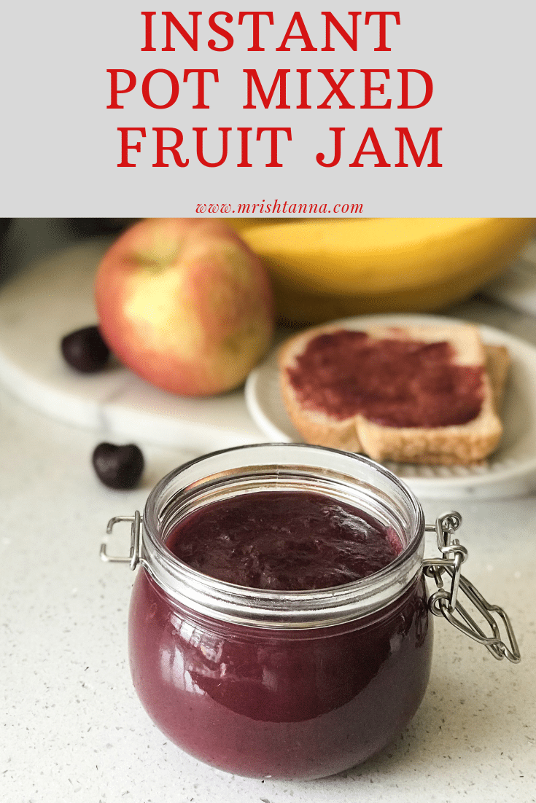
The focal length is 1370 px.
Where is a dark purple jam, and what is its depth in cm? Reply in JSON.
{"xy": [281, 667], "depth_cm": 41.6}
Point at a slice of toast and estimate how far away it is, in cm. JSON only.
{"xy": [406, 437], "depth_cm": 61.4}
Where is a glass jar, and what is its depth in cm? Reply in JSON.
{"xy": [288, 640], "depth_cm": 41.6}
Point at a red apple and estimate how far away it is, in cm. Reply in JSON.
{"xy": [184, 304], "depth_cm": 67.0}
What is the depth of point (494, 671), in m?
0.504
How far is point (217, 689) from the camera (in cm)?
42.1
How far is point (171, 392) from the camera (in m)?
0.701
